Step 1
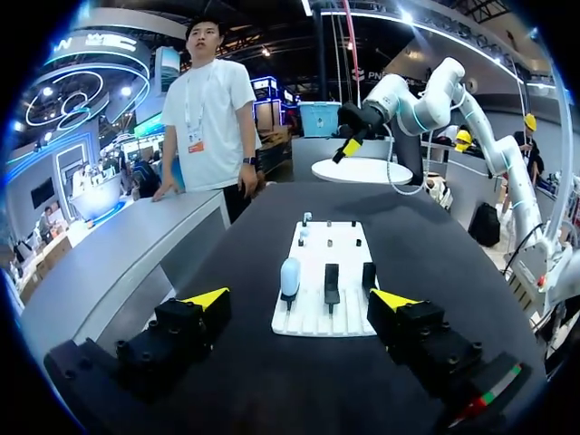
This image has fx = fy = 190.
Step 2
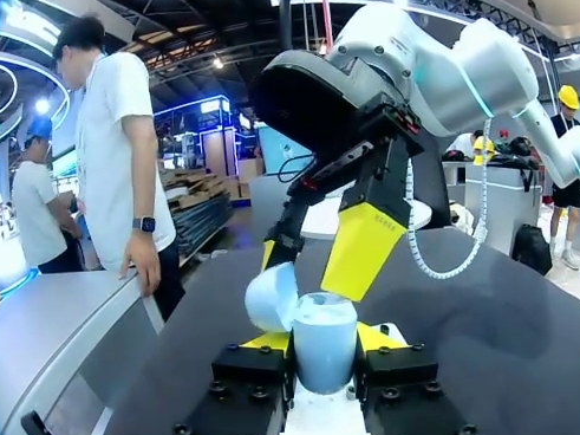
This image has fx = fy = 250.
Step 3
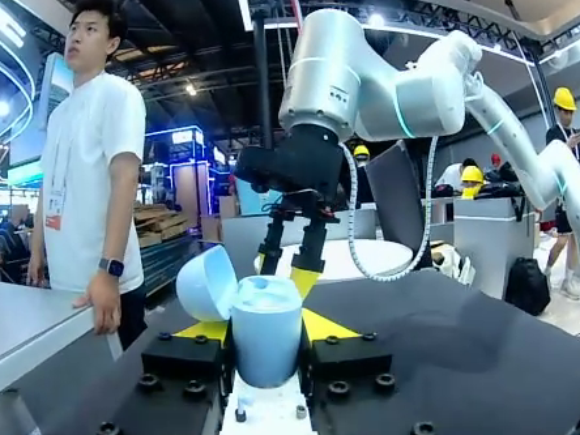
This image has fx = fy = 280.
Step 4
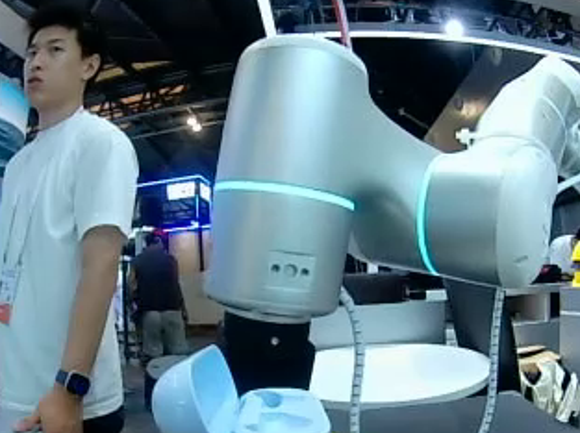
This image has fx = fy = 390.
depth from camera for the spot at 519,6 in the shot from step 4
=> It's about 297.2 cm away.
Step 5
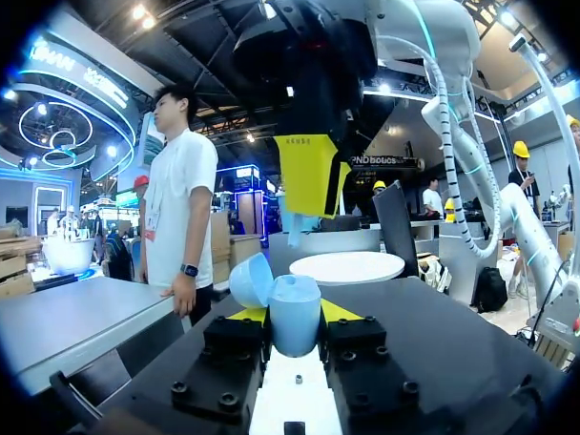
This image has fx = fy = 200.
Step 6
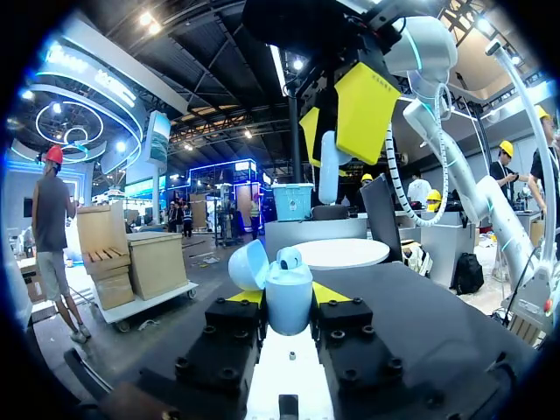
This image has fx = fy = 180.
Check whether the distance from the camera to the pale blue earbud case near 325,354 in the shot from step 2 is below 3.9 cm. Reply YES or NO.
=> NO
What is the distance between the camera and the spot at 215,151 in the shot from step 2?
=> 536.8 cm from the camera.
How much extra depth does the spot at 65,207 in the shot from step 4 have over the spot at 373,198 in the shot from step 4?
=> About 40.8 cm further away.
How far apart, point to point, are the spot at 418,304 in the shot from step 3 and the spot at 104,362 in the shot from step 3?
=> I'd say 71.3 cm.
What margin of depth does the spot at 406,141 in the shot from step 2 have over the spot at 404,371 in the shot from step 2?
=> Depth difference is 5.6 cm.
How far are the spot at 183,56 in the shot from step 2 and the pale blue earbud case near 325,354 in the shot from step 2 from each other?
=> Around 642.4 cm, point to point.
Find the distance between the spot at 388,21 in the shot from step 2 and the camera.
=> About 19.8 cm.
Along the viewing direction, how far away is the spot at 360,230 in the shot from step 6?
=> Estimated at 149.2 cm.
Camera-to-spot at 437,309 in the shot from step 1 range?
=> Its depth is about 6.0 cm.
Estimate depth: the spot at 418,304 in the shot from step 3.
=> 48.1 cm.
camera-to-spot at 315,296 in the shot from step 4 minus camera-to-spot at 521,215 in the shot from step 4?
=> By about 3.7 cm.
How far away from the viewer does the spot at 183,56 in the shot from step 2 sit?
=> Around 456.6 cm.
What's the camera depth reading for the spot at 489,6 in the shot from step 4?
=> Roughly 314.3 cm.
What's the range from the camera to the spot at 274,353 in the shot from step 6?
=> The camera is 23.4 cm from the spot at 274,353 in the shot from step 6.
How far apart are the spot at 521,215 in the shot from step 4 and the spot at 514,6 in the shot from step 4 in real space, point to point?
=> It comes to 413.7 cm.
